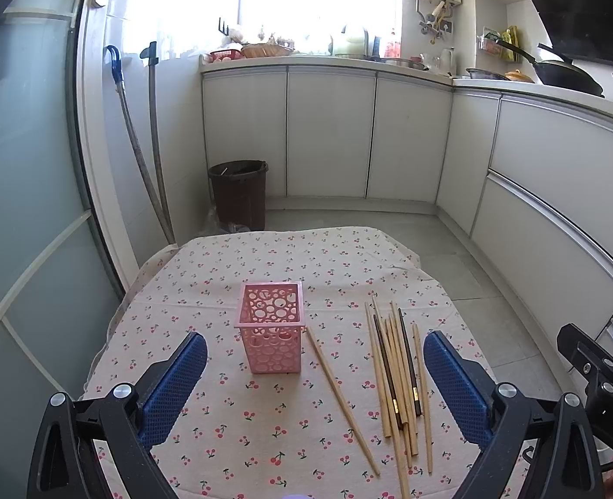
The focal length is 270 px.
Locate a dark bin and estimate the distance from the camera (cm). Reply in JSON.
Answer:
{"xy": [240, 194], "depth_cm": 103.3}

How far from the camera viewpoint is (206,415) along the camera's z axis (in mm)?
268

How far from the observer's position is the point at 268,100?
1078 millimetres

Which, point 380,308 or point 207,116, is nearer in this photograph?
point 380,308

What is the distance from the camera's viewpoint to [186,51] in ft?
2.604

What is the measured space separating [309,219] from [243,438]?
44.73 inches

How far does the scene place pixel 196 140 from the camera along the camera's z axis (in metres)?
1.076

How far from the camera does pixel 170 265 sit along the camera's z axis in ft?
1.779

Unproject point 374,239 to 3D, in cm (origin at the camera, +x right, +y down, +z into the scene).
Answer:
(16.2, -2.6, 62.4)

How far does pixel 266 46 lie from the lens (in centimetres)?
101.6

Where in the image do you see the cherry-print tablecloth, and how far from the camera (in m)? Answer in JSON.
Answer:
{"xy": [273, 259], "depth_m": 0.545}

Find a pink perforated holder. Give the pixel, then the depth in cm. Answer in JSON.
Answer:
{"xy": [272, 327], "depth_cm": 27.6}

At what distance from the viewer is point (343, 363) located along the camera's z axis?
1.135 ft

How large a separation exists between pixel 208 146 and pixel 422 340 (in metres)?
1.230

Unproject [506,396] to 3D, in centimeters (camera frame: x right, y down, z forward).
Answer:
(6.0, 4.3, 5.4)

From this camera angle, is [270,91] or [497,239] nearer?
[497,239]

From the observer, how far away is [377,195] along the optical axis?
4.389ft

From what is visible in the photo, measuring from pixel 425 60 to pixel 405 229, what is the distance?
108.5cm

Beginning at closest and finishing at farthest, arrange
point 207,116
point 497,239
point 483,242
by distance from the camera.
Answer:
point 497,239
point 483,242
point 207,116

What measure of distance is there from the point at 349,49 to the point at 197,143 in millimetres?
1054
